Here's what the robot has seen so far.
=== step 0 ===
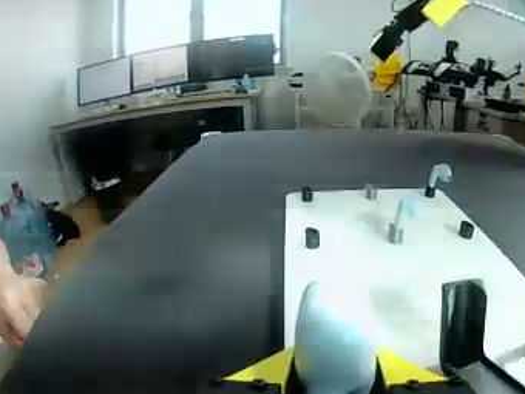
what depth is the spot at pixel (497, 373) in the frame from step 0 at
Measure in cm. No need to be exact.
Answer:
8 cm.
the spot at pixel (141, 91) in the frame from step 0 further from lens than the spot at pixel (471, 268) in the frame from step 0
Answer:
Yes.
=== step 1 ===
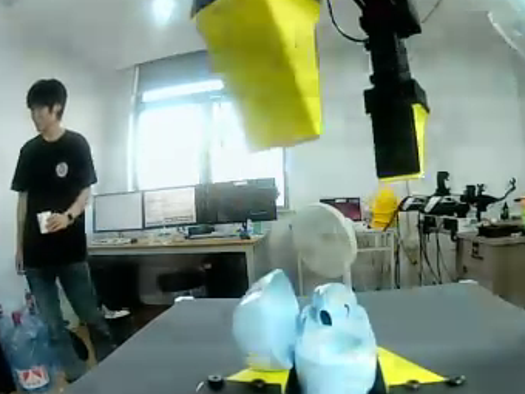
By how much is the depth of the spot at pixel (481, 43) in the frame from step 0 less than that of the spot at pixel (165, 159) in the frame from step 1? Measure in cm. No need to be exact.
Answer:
100 cm.
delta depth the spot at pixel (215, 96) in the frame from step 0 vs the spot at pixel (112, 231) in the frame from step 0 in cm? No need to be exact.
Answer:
172 cm.
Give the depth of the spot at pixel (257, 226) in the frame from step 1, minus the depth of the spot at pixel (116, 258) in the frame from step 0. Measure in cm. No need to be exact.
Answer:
236 cm.
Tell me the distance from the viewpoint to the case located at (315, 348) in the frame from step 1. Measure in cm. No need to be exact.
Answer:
9 cm.
